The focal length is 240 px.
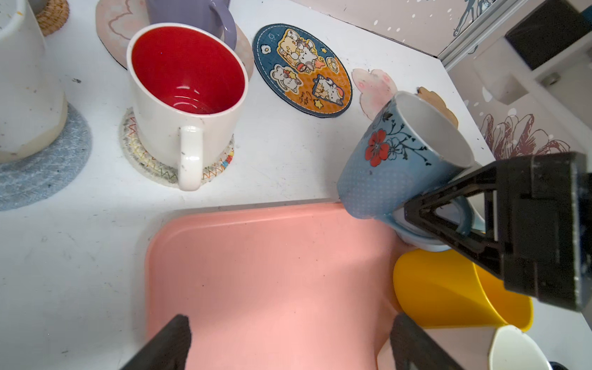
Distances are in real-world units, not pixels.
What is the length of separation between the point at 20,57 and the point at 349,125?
1.147 feet

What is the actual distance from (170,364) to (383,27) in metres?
0.735

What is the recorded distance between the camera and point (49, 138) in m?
0.169

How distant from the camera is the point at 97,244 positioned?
17.6cm

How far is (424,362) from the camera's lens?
73 millimetres

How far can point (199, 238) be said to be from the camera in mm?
208

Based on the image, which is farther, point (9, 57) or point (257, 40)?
point (257, 40)

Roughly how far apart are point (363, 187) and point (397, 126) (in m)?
0.061

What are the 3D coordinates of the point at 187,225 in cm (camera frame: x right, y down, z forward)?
(-9.6, 3.3, 20.5)

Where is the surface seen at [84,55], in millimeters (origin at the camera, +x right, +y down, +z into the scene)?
(-211, -121, 231)

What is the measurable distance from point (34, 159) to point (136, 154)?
67 mm

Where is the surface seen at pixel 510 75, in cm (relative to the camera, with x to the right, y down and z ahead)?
(12.8, -6.1, 14.6)

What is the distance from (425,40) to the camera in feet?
2.232

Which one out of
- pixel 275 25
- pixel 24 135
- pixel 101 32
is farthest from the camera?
pixel 275 25

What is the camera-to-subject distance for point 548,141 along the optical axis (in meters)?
0.556

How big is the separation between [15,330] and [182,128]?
156mm

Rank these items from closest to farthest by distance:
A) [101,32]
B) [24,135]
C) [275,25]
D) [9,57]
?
[9,57], [24,135], [101,32], [275,25]

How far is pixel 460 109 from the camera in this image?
2.026 feet

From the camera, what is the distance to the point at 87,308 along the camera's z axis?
0.159m

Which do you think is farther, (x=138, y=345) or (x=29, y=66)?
(x=138, y=345)

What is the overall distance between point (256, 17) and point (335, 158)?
25.5 centimetres

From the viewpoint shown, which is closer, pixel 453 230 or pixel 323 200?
pixel 453 230

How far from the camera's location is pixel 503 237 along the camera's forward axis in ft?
0.423
